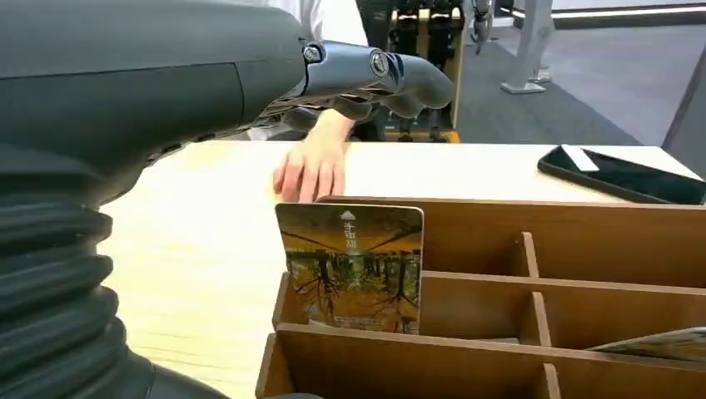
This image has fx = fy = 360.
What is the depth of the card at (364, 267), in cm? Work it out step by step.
Real span ≈ 5.1 cm
Edge pixels: (286, 264), (422, 270)
Span in the image = √((422 − 286)² + (270 − 264)²) = 136 px
Depth = focal length × real span / span in the image = 360 × 5.1 / 136 = 13.5 cm
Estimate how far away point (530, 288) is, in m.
0.129
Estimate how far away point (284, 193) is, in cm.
43.3
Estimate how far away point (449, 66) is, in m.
2.074
